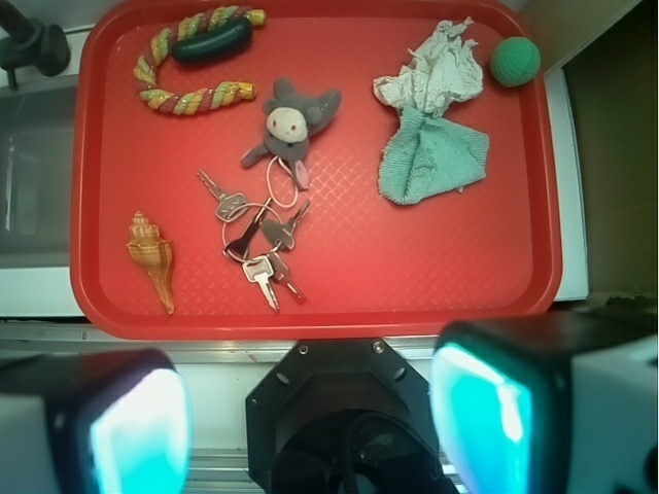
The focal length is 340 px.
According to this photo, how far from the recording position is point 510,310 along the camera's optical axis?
0.279 metres

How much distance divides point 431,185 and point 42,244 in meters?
0.355

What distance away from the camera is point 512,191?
29.1 centimetres

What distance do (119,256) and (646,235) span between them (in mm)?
433

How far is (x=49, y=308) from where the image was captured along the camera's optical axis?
0.296m

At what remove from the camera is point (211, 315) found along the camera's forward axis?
0.287 meters

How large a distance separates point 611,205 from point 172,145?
15.19 inches

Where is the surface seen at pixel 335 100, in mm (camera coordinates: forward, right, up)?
(271, 18, 122)

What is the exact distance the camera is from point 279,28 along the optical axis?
0.999 feet

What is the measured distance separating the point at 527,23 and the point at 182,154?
33.9 centimetres

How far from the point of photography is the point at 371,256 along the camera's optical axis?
28.7cm

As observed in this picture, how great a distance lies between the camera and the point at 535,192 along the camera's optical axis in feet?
0.938

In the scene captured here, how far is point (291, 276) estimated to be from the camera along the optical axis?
286 millimetres

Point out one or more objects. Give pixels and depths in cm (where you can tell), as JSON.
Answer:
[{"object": "teal cloth", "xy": [431, 159], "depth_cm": 28.2}, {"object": "white crumpled rag", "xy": [434, 73], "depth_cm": 27.8}, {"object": "small grey stuffed toy", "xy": [288, 126], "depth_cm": 26.1}, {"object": "red tray", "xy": [534, 205], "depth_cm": 28.7}, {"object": "striped braided rope toy", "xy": [194, 102]}, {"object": "shell", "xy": [152, 257], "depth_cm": 27.7}]

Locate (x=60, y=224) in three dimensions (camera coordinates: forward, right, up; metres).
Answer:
(0.300, -0.233, 0.025)
